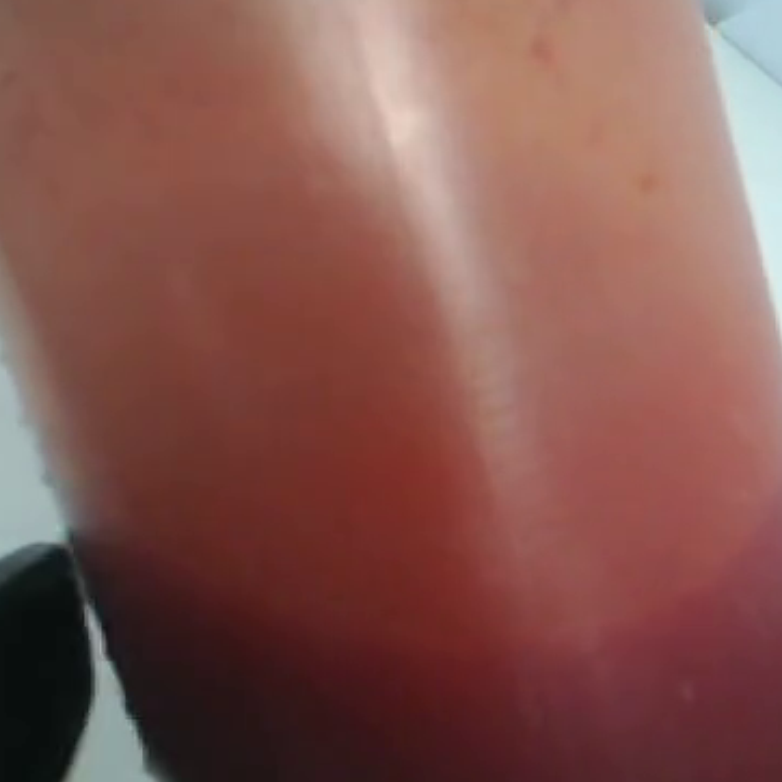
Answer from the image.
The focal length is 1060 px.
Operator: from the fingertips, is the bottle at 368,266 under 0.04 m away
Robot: No
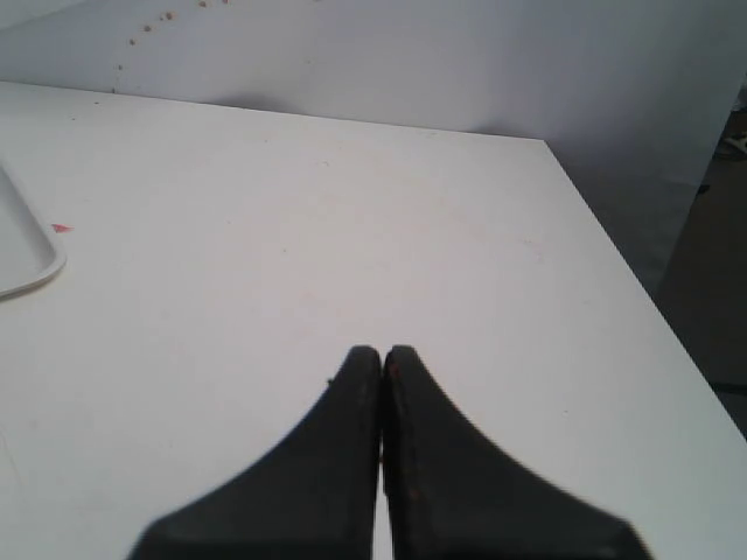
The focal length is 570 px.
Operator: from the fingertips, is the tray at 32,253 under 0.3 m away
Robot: No
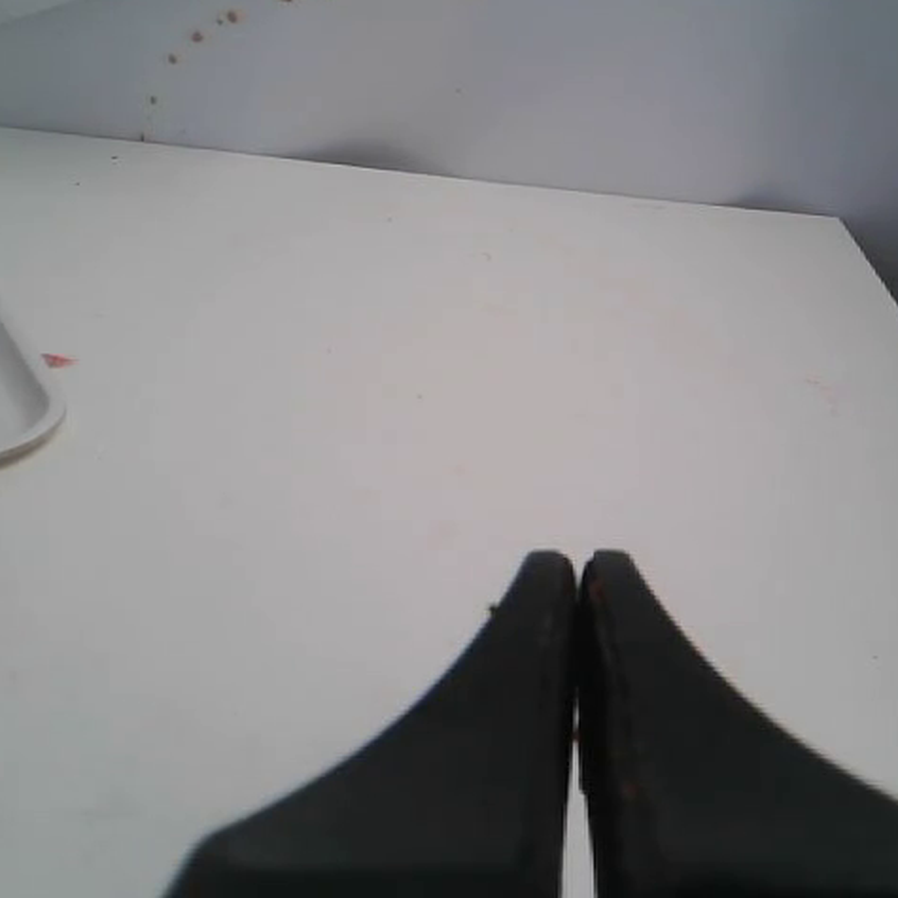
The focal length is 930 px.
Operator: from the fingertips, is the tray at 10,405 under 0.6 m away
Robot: Yes
